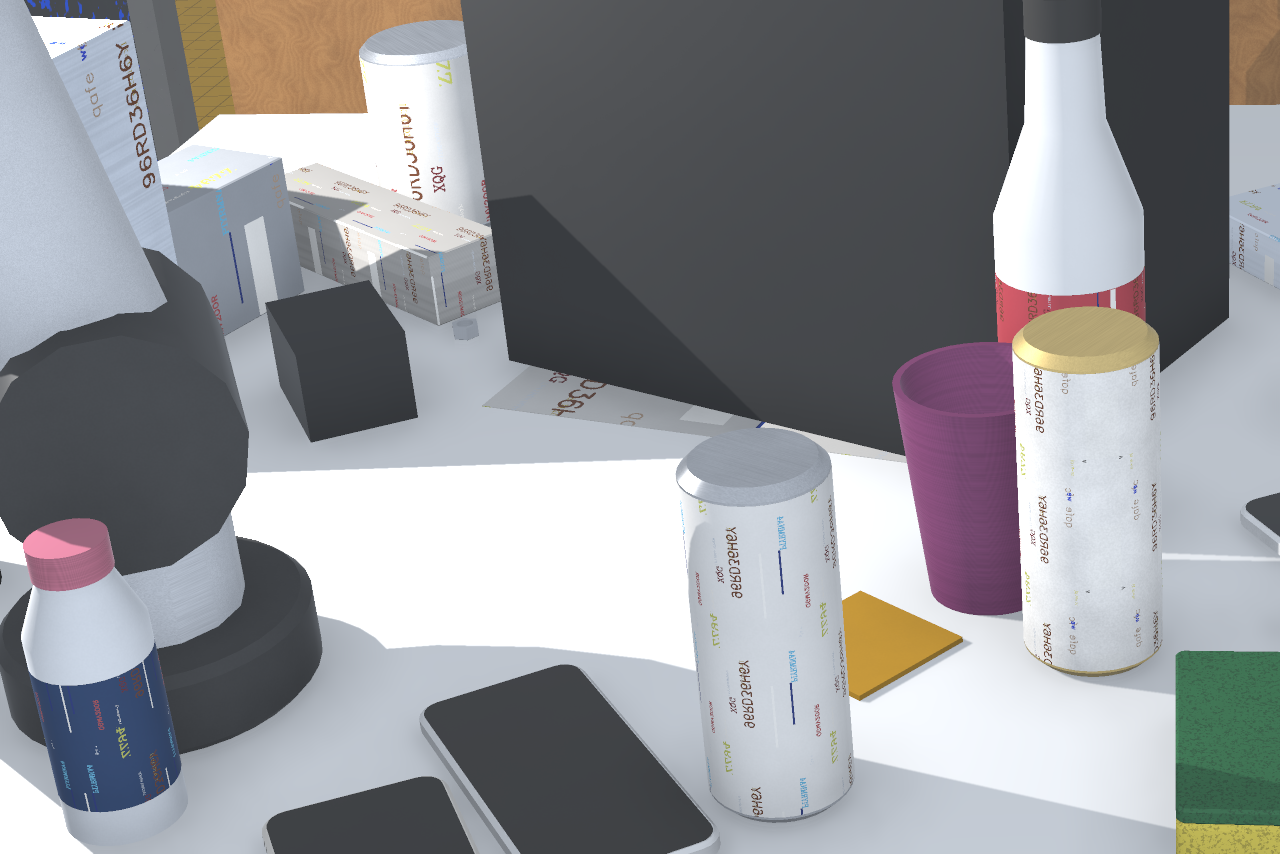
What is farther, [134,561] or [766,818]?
[134,561]

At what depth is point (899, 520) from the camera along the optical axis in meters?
1.077

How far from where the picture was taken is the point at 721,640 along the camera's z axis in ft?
2.799

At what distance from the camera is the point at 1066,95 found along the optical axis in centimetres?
96.9

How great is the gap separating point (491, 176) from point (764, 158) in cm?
17.2

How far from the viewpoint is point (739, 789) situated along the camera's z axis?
0.878m

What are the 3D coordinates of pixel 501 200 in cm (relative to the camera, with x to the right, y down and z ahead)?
(-6.8, -11.2, 122.9)

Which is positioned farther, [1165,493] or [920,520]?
[1165,493]

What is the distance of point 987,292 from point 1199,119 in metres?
0.171

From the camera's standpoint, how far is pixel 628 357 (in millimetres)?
1217

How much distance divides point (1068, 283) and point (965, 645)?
0.488 ft

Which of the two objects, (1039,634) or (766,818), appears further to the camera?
(1039,634)

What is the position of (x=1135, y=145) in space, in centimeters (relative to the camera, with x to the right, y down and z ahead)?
(22.2, -12.6, 111.6)

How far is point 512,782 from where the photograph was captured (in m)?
0.909

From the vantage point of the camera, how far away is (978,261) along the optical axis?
3.480 feet

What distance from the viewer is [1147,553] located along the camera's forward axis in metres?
0.929

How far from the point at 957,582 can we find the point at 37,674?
0.358m
